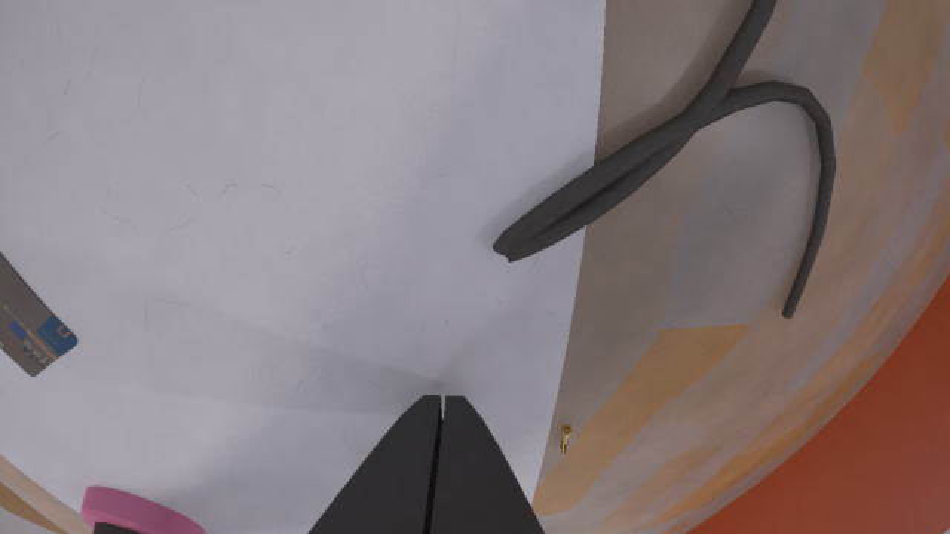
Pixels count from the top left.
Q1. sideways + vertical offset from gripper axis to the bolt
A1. right: 47 mm / down: 36 mm

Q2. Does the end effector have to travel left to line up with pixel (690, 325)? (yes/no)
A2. no

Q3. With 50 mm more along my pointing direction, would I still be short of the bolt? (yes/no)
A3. no

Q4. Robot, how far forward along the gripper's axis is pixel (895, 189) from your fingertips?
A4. roughly 20 mm

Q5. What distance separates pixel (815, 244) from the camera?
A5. roughly 113 mm

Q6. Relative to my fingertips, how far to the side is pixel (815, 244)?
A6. right: 133 mm

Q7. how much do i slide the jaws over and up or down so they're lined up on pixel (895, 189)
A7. right: 202 mm / up: 80 mm

